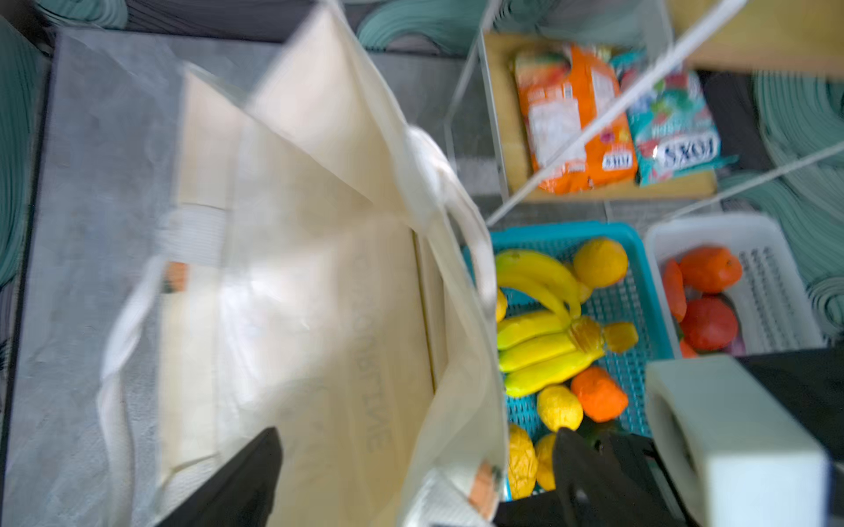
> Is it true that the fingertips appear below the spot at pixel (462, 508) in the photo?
No
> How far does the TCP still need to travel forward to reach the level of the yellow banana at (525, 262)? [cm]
Roughly 28.4 cm
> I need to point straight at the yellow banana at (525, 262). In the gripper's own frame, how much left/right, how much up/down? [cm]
14.7 cm to the right, 7.6 cm down
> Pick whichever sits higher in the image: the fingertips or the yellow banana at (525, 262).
The yellow banana at (525, 262)
